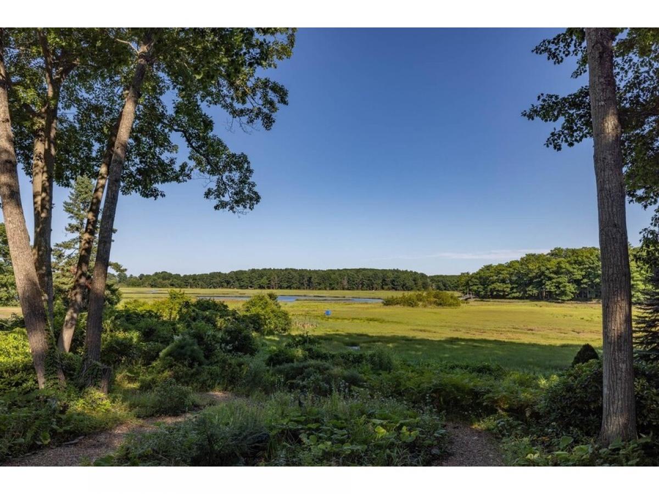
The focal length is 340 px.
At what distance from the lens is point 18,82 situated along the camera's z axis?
8773mm

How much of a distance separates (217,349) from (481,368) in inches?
347

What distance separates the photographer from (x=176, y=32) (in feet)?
25.1

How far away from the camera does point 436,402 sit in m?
6.55

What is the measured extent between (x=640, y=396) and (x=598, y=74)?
4.20m

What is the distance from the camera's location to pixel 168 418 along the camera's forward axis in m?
5.94

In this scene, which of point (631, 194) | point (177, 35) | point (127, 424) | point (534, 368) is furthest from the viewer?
point (534, 368)

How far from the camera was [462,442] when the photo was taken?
4988 millimetres

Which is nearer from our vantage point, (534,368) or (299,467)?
(299,467)

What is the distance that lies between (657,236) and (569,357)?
1067 cm

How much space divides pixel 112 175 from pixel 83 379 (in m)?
3.77

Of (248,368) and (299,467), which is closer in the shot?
(299,467)

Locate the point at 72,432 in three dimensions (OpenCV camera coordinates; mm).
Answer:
(-3568, 2571, 4727)

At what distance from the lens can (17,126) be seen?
9.41 metres

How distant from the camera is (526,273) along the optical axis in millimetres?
74188

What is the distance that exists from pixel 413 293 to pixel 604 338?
60275 millimetres

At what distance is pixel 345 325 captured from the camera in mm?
30234

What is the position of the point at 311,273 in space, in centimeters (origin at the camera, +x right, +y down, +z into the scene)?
(-363, 525, 6719)

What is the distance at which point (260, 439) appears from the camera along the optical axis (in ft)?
13.6

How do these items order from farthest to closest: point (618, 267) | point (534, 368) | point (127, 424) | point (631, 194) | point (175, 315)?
point (175, 315), point (534, 368), point (631, 194), point (127, 424), point (618, 267)

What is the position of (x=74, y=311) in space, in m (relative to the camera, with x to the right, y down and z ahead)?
(-5.46, 1.38, 7.31)

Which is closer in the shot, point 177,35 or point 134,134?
point 177,35

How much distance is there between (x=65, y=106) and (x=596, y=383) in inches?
553
